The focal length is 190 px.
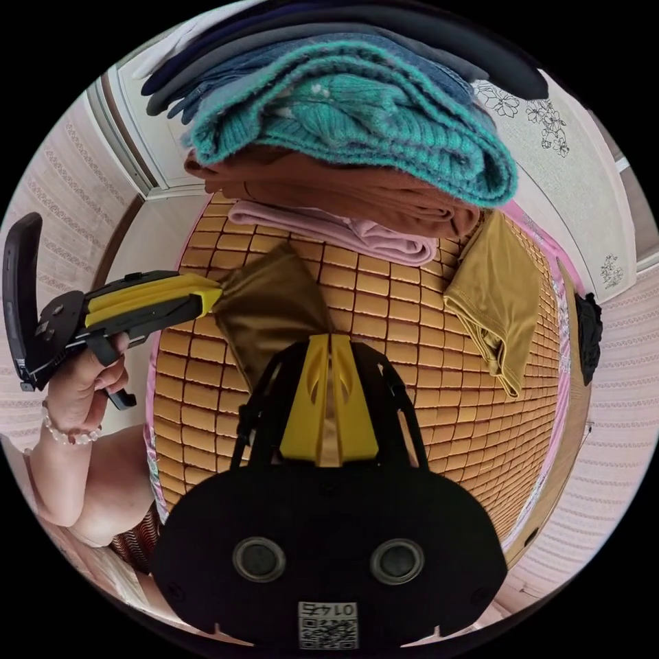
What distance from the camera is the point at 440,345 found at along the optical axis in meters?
0.22

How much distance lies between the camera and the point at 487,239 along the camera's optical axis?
0.756ft

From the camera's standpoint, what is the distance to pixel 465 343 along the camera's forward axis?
9.13 inches

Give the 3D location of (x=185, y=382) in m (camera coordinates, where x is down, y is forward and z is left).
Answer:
(0.047, 0.166, 0.154)

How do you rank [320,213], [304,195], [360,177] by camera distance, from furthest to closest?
[320,213] > [304,195] > [360,177]

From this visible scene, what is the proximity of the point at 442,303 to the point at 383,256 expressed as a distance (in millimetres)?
100

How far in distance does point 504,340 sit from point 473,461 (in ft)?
0.66

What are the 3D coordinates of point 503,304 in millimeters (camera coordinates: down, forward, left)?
(-48, 213, -253)

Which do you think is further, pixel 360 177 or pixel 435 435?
pixel 435 435

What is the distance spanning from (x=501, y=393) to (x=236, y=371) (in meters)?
0.39

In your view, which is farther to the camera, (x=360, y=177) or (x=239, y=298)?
(x=239, y=298)

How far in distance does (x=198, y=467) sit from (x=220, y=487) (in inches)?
7.59

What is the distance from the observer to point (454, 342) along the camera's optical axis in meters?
0.23

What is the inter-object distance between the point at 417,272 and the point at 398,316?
67 millimetres

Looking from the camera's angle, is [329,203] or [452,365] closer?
[329,203]

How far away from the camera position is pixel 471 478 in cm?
22.1

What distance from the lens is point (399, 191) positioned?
11.7 cm

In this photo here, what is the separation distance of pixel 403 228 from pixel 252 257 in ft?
0.51

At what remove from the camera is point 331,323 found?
0.632ft

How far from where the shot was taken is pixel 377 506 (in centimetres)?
3.9

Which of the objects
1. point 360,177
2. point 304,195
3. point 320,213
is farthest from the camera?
point 320,213

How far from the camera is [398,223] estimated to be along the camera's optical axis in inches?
5.95

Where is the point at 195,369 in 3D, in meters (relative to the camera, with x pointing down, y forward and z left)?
(0.034, 0.170, 0.141)
